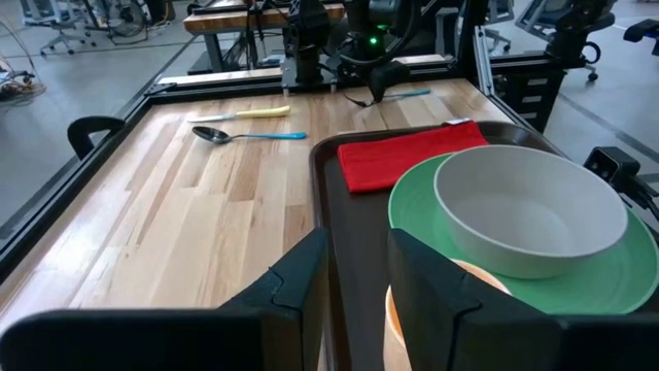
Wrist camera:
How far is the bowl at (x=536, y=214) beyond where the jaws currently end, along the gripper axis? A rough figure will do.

26 cm

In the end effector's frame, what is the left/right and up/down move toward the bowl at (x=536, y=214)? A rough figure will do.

right by 23 cm; down by 11 cm

